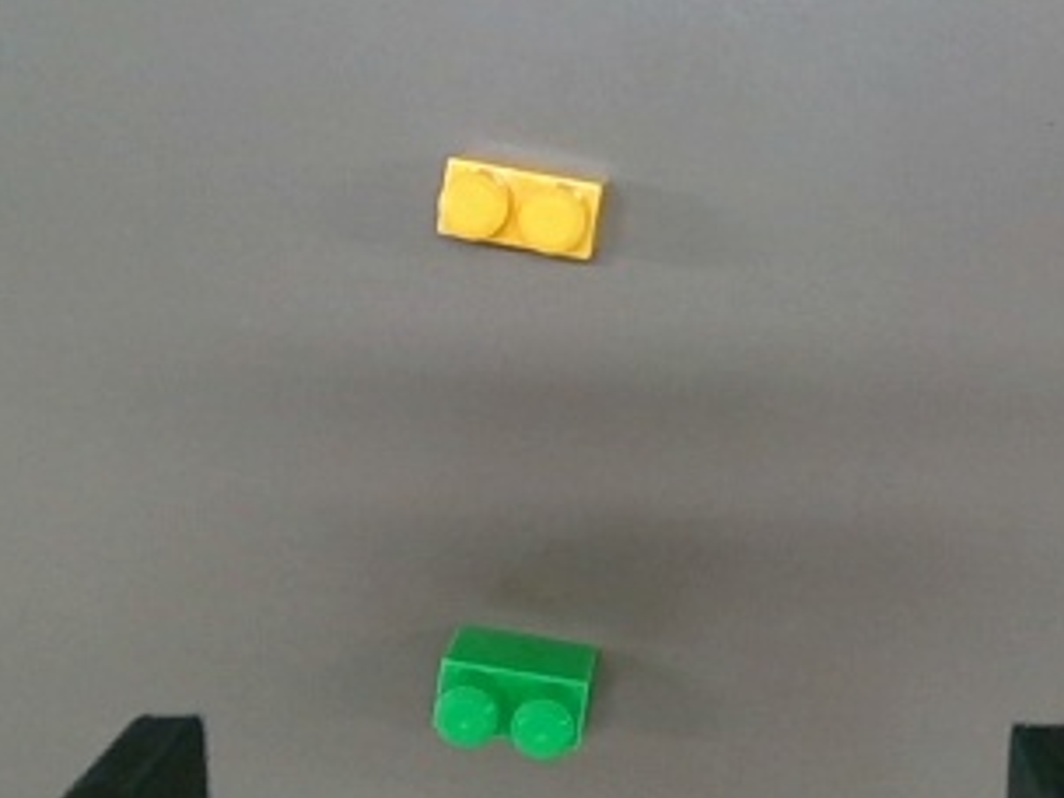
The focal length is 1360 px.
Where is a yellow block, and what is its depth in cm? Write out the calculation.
Location: (491, 204)
Edges: (443, 196), (598, 222)
Apparent size = sqrt((598 - 443)**2 + (222 - 196)**2) = 157 px
Real size ~ 6.2 cm
Distance from the camera = focal length * real size / apparent size = 1360 * 6.2 / 157 = 53.7 cm
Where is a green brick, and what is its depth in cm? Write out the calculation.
Location: (523, 687)
Edges: (438, 681), (586, 705)
Apparent size = sqrt((586 - 438)**2 + (705 - 681)**2) = 150 px
Real size ~ 6.3 cm
Distance from the camera = focal length * real size / apparent size = 1360 * 6.3 / 150 = 57.1 cm
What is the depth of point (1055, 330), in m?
0.583
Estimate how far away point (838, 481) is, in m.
0.592
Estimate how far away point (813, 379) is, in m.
0.587
